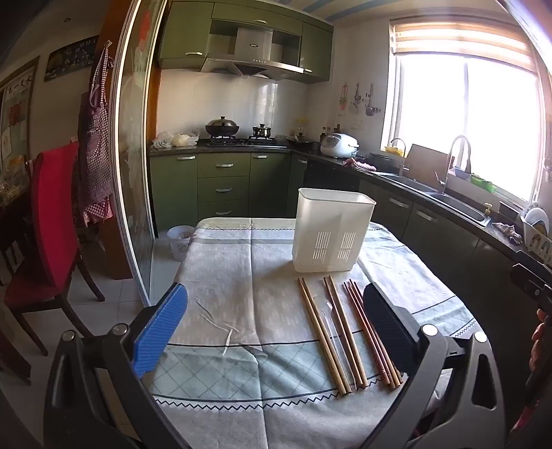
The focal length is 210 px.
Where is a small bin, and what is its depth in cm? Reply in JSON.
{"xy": [179, 236], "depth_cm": 158.0}
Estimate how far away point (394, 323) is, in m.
0.07
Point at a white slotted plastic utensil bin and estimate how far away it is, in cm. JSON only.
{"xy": [332, 222], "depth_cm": 37.0}
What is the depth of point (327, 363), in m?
0.24
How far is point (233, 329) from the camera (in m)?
0.28
